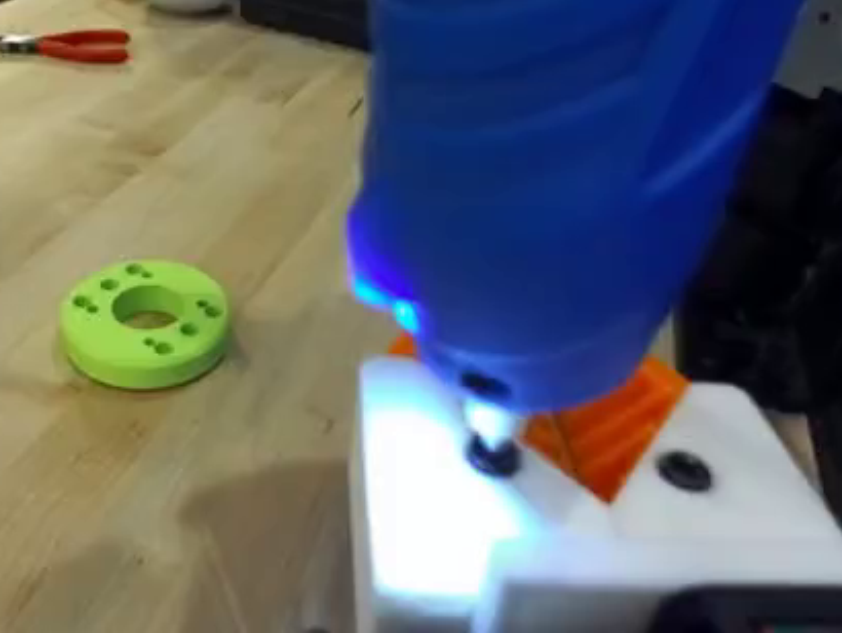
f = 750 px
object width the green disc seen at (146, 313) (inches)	3
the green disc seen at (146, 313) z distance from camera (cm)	42
